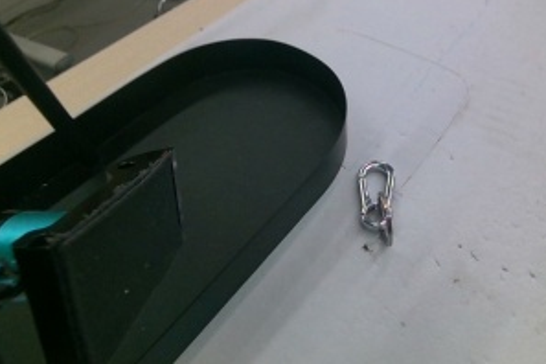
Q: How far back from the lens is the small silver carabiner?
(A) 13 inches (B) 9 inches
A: (B) 9 inches
